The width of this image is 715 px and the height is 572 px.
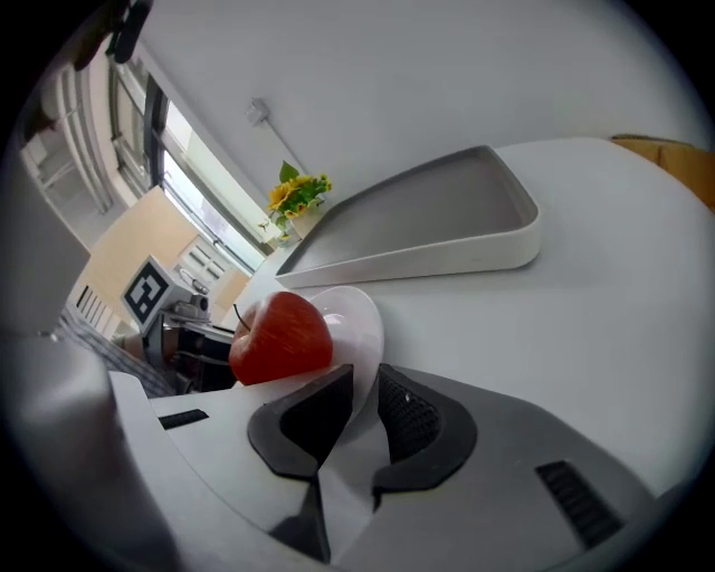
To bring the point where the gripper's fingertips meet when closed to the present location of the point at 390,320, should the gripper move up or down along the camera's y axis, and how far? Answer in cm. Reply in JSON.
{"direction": "up", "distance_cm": 2.3}

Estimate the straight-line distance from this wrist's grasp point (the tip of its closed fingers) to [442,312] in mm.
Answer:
73

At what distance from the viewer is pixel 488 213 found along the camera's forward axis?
13.2 centimetres

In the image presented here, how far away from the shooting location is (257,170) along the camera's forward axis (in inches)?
22.43

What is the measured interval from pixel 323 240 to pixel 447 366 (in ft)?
0.983

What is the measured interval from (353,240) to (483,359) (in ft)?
0.712

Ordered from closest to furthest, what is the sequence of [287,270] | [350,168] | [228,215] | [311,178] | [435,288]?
[435,288], [287,270], [311,178], [350,168], [228,215]

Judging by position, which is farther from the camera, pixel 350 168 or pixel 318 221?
pixel 350 168

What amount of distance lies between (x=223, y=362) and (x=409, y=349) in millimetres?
173

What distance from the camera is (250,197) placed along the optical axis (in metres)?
0.657

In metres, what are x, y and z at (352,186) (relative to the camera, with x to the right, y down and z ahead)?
(-0.039, -0.344, 0.542)

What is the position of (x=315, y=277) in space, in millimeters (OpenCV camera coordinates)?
(-63, -9, 218)

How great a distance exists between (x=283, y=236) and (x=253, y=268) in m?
1.875

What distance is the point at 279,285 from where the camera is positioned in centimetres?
35.1

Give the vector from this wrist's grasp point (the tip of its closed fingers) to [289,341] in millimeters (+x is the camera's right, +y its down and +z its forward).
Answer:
(-45, -13, 4)

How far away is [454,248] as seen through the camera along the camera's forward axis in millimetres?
106

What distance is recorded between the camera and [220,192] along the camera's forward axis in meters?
1.045

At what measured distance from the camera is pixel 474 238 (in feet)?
0.310

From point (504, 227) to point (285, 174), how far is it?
0.502m

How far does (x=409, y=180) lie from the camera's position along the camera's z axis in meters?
0.276

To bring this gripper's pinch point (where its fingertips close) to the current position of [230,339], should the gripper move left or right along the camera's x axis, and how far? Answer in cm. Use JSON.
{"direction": "left", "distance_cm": 13.4}

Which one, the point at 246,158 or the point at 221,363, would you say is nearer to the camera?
the point at 221,363

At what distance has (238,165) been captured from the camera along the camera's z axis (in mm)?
552

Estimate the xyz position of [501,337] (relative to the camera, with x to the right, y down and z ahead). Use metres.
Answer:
(0.080, 0.031, 0.080)

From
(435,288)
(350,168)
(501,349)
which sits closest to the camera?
(501,349)

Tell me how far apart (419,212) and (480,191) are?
0.252 feet

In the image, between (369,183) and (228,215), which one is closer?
(369,183)
